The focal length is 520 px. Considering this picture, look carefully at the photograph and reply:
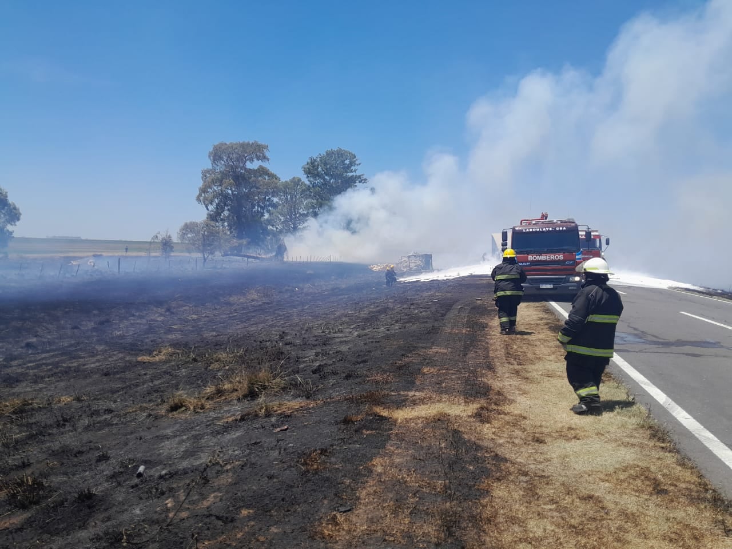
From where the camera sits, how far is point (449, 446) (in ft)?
15.9

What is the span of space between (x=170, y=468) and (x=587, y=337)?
187 inches

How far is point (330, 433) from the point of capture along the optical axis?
17.6ft

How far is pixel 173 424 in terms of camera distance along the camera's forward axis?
6707mm

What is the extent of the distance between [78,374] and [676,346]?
1223 centimetres

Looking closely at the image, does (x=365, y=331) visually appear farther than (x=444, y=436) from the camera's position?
Yes

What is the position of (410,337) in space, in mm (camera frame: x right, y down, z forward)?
(965, 1346, 11188)

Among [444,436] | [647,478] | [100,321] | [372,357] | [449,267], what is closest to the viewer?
[647,478]

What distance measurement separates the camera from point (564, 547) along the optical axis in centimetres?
328

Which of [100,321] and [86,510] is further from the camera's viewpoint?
[100,321]

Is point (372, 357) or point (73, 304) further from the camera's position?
point (73, 304)

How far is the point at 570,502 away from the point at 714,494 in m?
1.12

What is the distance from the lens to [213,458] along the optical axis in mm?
5059

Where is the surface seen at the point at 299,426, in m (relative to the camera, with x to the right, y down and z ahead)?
(-0.74, 1.70, 5.82)

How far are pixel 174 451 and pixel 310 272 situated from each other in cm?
3801

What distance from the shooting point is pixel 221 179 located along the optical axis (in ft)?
189

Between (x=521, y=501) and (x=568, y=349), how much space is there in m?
2.82

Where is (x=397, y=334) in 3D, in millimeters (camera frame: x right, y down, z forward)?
(720, 1369, 11805)

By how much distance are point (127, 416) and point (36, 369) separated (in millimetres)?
5875

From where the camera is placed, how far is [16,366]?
12.2m

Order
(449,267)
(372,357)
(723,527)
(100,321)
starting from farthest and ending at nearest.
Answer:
(449,267) → (100,321) → (372,357) → (723,527)

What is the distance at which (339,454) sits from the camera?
477cm

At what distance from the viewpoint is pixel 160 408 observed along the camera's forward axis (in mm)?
7633
